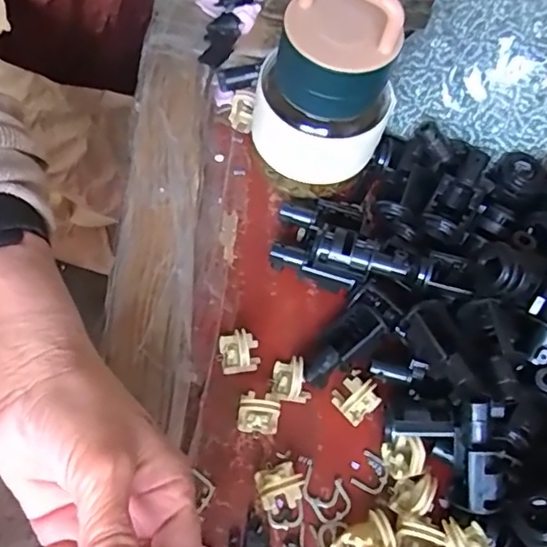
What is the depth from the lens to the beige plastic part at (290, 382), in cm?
30.2
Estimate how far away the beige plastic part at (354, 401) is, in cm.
30.1
